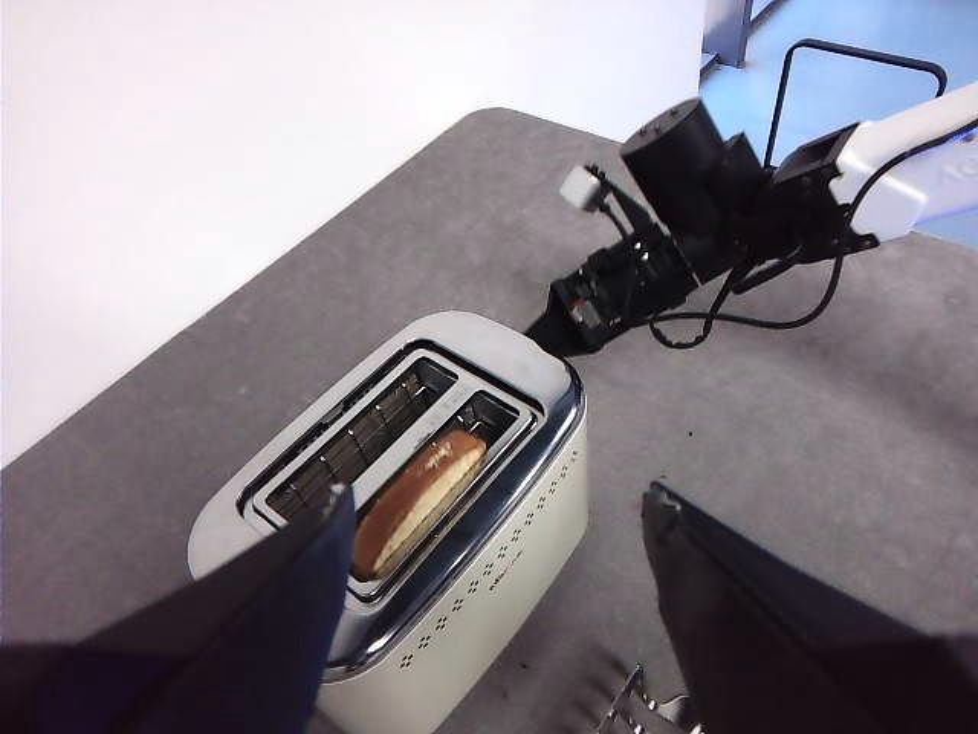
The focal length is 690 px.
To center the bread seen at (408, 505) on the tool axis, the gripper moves 0.052 metres to the left and 0.141 metres down.
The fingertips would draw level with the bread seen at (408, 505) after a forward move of 0.229 metres.
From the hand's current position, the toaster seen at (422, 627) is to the left.
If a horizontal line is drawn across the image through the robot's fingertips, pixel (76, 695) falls below it.
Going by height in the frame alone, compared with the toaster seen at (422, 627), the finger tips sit higher.
